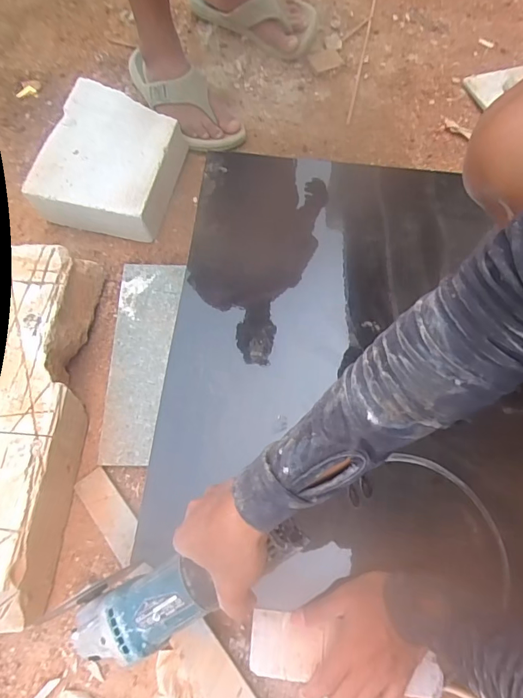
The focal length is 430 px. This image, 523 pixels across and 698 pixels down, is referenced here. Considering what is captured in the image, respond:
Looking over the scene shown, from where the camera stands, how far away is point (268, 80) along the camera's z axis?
2.925 feet

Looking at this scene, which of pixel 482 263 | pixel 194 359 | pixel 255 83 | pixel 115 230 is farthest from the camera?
pixel 255 83

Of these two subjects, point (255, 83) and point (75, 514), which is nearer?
point (75, 514)

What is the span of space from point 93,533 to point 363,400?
0.444 metres

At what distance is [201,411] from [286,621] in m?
0.241

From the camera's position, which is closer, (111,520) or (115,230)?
(111,520)

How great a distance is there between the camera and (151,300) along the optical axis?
64.7 cm

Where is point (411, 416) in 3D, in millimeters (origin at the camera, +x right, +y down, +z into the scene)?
(96, 43, 274)

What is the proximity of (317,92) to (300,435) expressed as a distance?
0.830 metres

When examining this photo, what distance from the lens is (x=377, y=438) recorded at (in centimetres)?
28.1

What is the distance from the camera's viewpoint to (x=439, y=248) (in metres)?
0.597

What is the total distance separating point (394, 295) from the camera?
56.9 centimetres

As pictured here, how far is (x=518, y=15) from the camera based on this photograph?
98.6cm

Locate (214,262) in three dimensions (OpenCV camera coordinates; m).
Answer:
(-0.064, -0.119, 0.589)

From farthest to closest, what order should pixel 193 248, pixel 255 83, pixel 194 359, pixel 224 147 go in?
1. pixel 255 83
2. pixel 224 147
3. pixel 193 248
4. pixel 194 359

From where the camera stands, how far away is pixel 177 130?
69.0 cm

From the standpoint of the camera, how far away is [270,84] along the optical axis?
35.11 inches

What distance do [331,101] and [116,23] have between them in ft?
1.765

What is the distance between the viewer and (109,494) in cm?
55.6

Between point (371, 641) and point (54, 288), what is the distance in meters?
0.544

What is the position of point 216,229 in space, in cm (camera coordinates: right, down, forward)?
(-6.4, -17.1, 61.5)

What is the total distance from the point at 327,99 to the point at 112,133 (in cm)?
44.6

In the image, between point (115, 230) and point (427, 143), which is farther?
point (427, 143)
